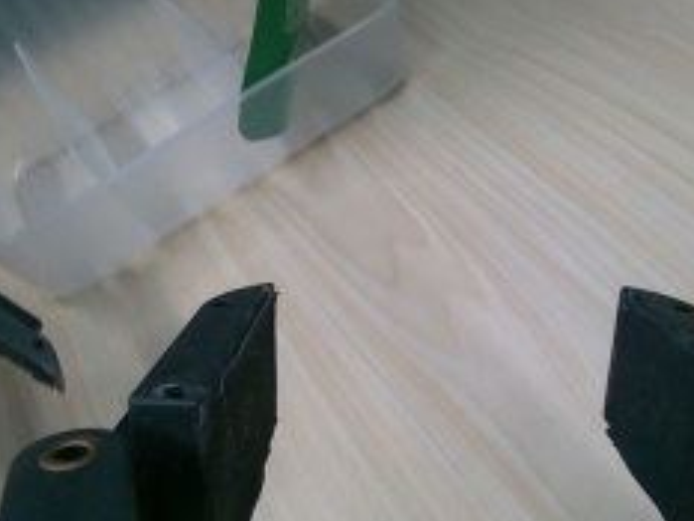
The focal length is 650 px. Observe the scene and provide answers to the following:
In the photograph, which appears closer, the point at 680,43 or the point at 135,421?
the point at 135,421

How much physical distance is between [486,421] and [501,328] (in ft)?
0.12

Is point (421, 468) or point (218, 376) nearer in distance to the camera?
point (218, 376)

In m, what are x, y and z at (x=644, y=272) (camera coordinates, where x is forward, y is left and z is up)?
(0.233, -0.110, -0.004)

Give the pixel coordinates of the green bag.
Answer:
(281,16)

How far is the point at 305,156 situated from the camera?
331 mm

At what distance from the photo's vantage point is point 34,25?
13.94 inches

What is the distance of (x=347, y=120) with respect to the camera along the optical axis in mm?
333

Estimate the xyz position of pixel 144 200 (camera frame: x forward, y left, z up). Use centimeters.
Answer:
(29.4, 9.0, 2.6)

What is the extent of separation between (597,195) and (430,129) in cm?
9.1

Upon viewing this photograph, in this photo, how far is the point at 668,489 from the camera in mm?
81

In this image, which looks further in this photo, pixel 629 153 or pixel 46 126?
pixel 46 126

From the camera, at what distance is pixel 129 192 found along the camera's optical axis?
0.29 meters

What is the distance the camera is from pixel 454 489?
20.7 cm

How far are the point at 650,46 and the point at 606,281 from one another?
0.462 feet

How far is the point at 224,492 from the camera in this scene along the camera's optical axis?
0.07 meters

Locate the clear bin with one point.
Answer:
(90,150)

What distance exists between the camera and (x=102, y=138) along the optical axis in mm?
391

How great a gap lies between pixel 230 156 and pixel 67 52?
13.7 centimetres
